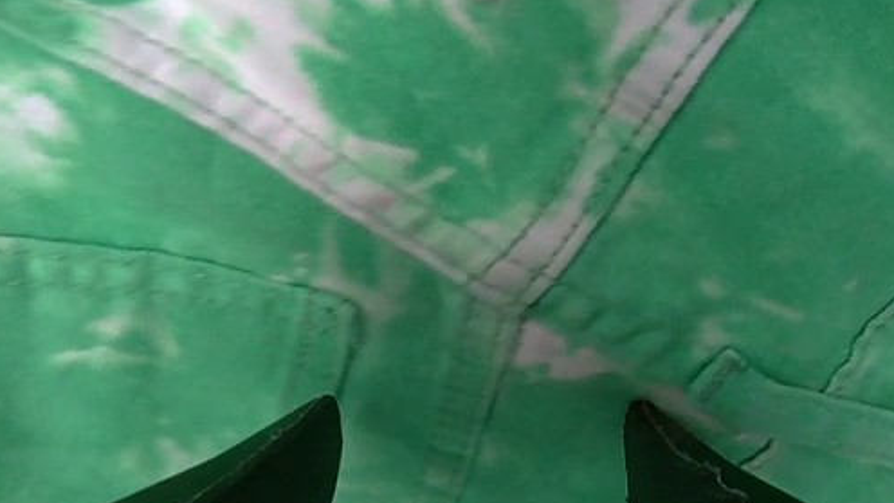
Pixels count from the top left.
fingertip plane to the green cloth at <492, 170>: 17 millimetres
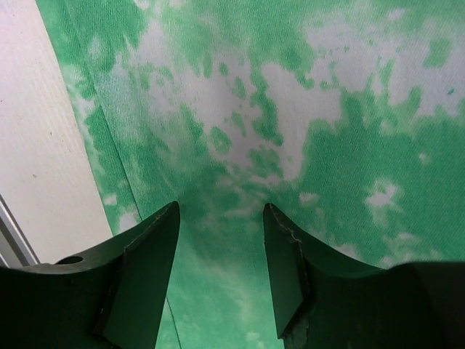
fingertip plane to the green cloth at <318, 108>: 15 millimetres
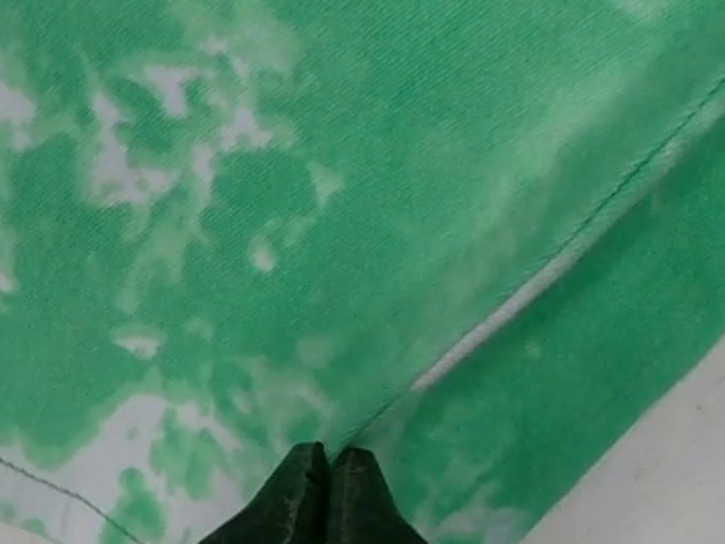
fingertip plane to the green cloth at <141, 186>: 36 millimetres
